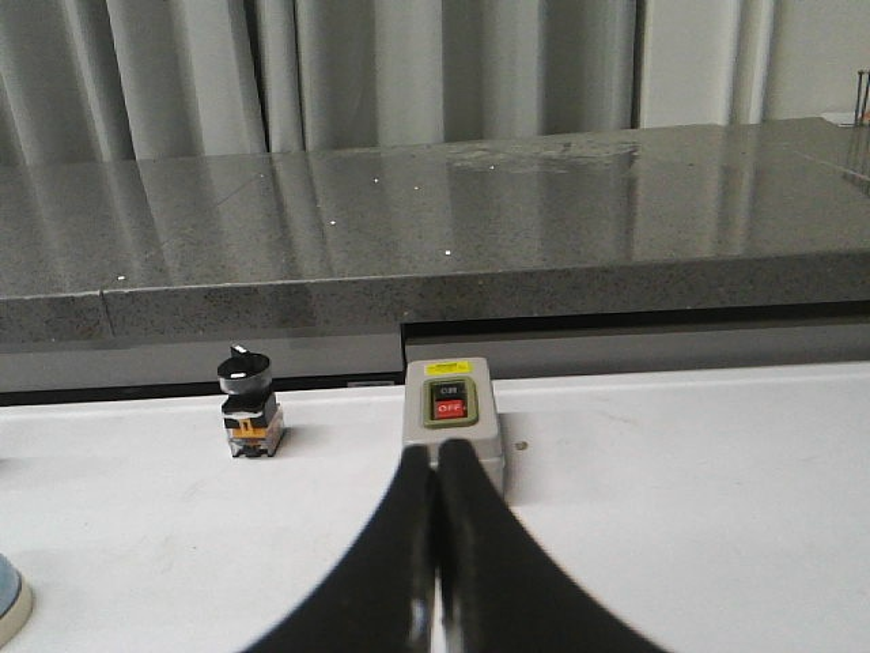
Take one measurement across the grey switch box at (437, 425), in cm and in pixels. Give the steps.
Actual size: about 5.6 cm
Edges: (404, 425), (498, 425)
Size in pixels = 498 - 404 = 94 px
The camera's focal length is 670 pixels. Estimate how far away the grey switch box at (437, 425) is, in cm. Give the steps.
Depth = focal length * actual size / size in pixels = 670 * 5.6 / 94 = 39.9 cm
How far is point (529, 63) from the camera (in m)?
1.07
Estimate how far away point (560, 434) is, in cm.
46.6
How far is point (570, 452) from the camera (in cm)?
44.7
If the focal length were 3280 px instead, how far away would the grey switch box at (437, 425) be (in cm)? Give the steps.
Depth = focal length * actual size / size in pixels = 3280 * 5.6 / 94 = 195.4 cm
